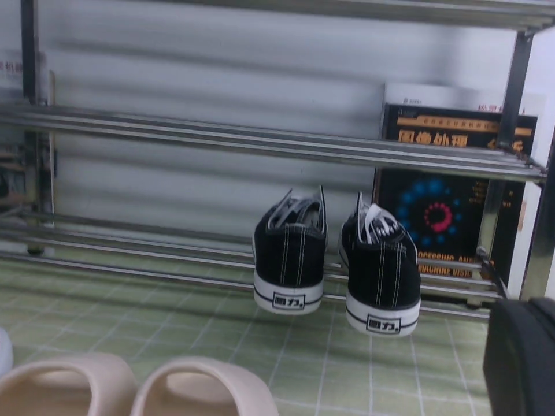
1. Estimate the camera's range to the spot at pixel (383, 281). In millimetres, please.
Somewhere near 511 mm.
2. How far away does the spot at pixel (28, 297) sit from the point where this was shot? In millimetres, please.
696 mm.
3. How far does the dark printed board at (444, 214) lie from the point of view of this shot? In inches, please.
29.0 in from the camera.
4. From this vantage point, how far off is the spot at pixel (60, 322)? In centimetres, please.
Estimated at 63.1 cm.
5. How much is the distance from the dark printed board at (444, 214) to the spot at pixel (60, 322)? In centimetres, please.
Estimated: 51.9 cm.
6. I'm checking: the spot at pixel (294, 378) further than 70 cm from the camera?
no
